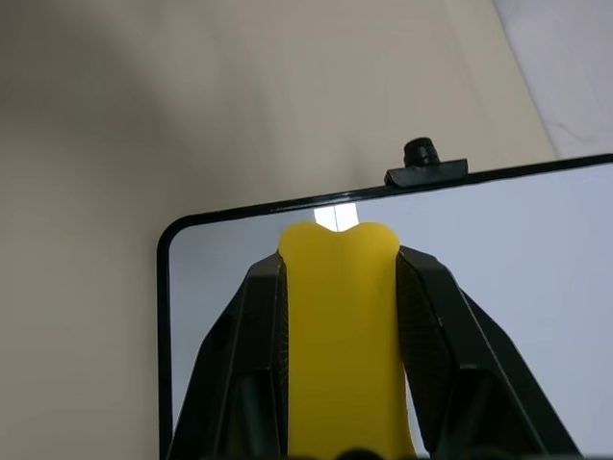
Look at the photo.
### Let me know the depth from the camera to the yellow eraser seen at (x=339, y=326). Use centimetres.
8.6 centimetres or so.

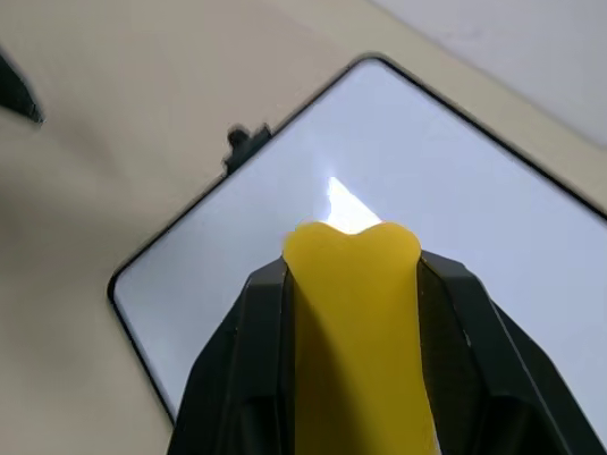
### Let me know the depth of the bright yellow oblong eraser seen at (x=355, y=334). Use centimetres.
8.8 centimetres or so.

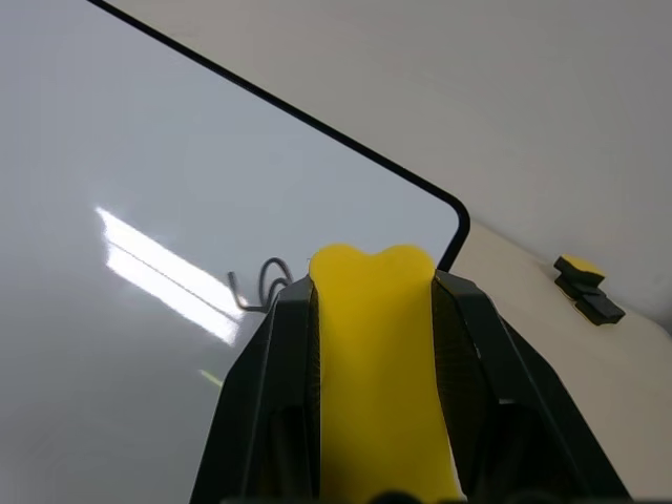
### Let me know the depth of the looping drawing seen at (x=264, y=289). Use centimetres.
15.8 centimetres or so.

